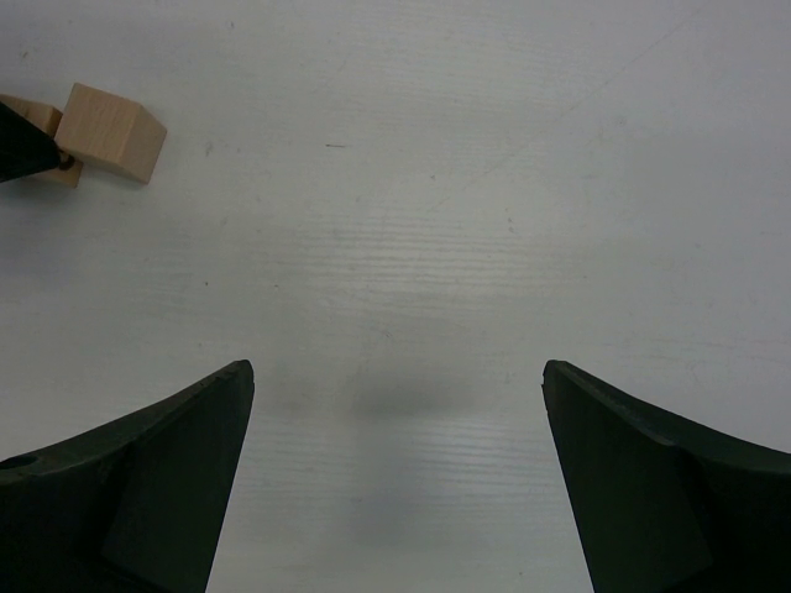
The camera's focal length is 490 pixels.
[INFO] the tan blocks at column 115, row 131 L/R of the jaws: left
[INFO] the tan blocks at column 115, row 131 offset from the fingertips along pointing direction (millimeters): 111
